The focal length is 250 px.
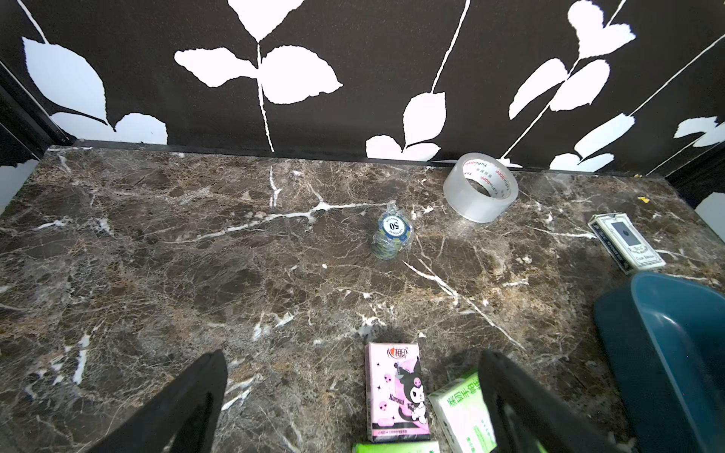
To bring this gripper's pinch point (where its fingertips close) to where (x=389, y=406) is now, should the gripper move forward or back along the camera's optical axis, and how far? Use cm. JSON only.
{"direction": "forward", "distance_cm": 13.1}

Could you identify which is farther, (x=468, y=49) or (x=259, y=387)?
(x=468, y=49)

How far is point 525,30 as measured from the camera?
0.320 meters

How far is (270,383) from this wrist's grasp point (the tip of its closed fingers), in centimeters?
19.3

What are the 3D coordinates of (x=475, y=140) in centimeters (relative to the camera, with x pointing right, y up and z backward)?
(21.6, 13.4, -46.1)

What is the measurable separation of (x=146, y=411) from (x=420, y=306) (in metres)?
0.282

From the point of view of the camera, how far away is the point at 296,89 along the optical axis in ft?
1.146

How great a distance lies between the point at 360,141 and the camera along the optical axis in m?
0.435

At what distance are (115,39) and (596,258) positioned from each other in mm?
703

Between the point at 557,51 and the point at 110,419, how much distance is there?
618 mm

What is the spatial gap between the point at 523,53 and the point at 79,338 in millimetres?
585

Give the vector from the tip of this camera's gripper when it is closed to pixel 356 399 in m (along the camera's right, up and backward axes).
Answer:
(0.000, -0.114, -0.153)

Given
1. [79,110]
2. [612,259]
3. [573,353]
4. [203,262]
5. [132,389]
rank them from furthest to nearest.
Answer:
[612,259]
[79,110]
[573,353]
[203,262]
[132,389]

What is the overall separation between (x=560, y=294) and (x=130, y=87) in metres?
0.626

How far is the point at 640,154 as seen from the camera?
1.747 feet

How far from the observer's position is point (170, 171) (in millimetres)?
345

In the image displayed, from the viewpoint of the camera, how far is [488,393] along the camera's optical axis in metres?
0.091

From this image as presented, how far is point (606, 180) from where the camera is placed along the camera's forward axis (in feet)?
1.708

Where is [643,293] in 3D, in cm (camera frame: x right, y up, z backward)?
(38.9, -9.4, -34.4)

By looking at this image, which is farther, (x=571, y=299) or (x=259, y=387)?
(x=571, y=299)

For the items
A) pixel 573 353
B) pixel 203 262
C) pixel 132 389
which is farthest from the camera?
pixel 573 353

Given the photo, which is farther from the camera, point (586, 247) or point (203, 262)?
point (586, 247)

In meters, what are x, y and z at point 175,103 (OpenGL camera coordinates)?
(-0.246, 0.147, -0.344)

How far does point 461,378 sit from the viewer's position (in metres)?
0.260

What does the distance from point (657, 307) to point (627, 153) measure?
1.074ft

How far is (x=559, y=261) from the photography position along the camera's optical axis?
385 mm

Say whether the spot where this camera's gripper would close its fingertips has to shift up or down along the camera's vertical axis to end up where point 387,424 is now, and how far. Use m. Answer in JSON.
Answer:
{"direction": "down", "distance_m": 0.115}
